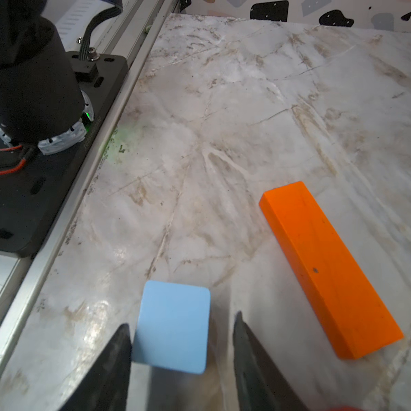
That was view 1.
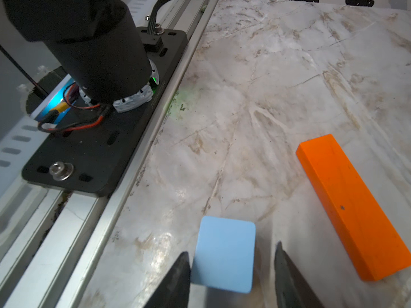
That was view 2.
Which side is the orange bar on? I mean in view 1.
right
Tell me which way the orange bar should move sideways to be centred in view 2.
left
